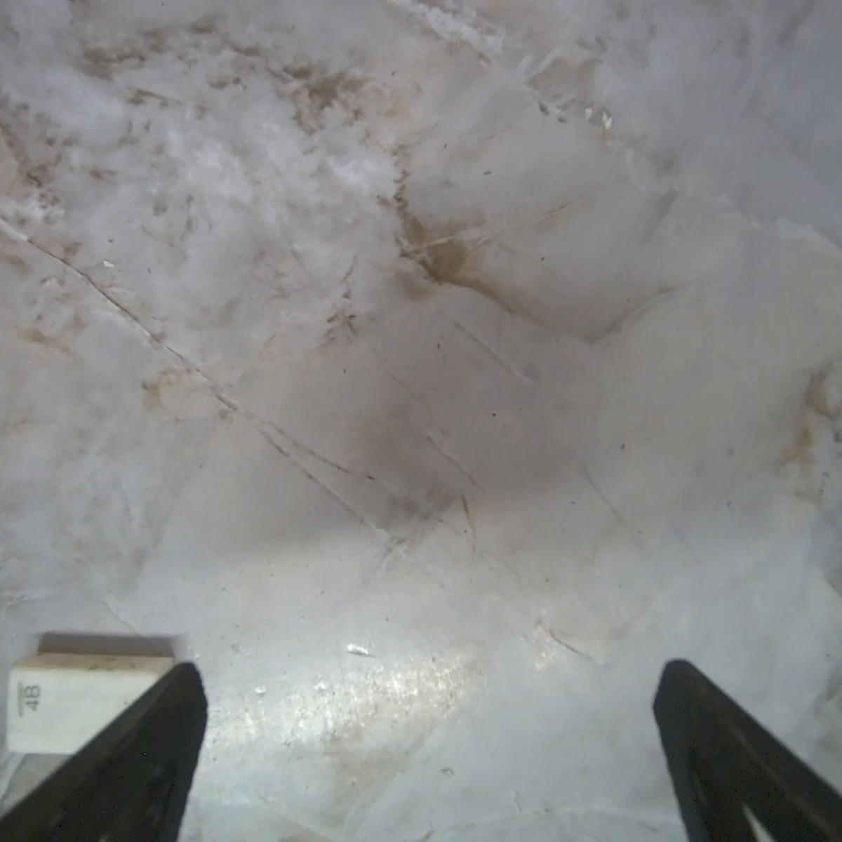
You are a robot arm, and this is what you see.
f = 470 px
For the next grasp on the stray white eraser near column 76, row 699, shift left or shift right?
Left, as far as I can tell.
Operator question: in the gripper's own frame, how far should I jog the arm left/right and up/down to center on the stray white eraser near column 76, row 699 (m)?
The gripper should go 0.105 m to the left and 0.043 m down.
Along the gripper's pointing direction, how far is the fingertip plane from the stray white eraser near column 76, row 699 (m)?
Roughly 0.026 m ahead of the tips.
